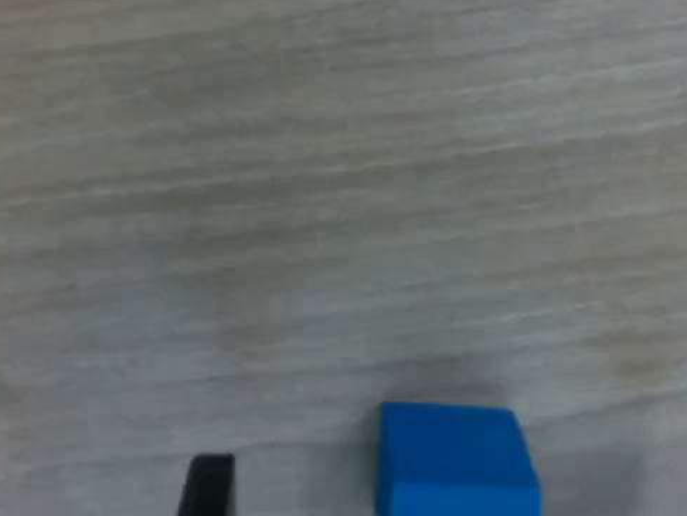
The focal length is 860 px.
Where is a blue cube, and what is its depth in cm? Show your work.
Location: (452, 460)
Edges: (380, 459), (530, 459)
Span in pixels = 530 - 380 = 150 px
Physical span ≈ 2.6 cm
Depth = focal length × physical span / span in pixels = 860 × 2.6 / 150 = 14.9 cm
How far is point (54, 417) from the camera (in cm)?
17.1
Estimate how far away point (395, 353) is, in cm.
16.6
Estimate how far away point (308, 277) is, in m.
0.161
